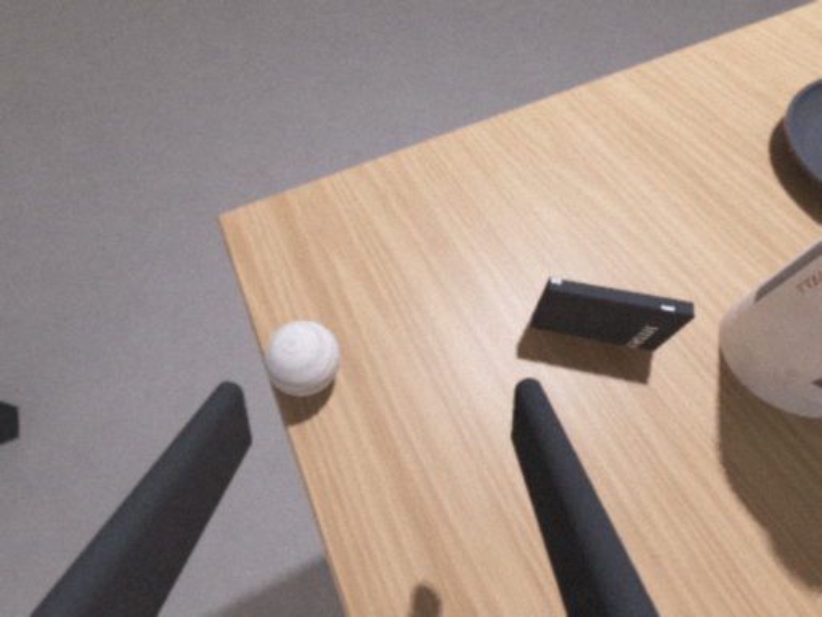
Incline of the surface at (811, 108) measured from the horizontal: 30°
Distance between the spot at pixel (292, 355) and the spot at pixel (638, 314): 137 millimetres
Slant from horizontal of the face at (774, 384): 89°
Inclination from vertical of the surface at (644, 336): 0°
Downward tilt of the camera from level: 61°
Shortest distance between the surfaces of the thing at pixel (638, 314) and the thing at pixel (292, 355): 88 millimetres
